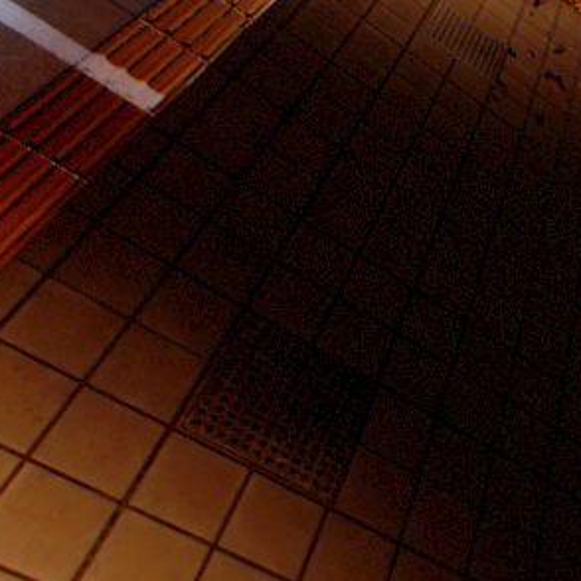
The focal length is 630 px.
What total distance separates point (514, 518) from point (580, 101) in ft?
11.6

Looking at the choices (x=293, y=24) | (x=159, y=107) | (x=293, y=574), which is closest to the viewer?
(x=293, y=574)

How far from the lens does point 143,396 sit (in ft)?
6.95

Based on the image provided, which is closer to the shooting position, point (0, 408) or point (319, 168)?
point (0, 408)

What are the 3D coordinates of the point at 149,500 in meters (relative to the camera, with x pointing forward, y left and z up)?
(1.90, 0.42, -0.64)

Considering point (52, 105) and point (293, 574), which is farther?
point (52, 105)

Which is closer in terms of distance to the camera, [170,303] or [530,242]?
[170,303]

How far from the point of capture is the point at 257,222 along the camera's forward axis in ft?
9.13

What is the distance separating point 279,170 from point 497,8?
2.95 metres

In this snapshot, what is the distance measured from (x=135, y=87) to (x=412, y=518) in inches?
81.9

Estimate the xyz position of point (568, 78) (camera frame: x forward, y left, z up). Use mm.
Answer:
(4848, -2083, 1541)

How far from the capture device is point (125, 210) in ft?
8.45

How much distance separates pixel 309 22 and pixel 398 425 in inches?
95.6

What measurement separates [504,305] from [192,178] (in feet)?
5.01

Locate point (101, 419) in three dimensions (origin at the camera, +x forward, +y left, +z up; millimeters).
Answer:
(2025, 567, -413)

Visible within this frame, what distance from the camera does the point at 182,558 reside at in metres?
1.82

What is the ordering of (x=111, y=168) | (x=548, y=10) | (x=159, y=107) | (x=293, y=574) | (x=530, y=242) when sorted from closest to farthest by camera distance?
1. (x=293, y=574)
2. (x=111, y=168)
3. (x=159, y=107)
4. (x=530, y=242)
5. (x=548, y=10)

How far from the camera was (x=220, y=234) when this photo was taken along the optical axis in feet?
8.75

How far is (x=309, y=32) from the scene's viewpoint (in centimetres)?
378

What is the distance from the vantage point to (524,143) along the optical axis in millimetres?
4038

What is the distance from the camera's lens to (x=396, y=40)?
412 centimetres

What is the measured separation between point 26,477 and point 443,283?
6.32 feet

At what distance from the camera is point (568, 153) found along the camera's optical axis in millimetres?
4192
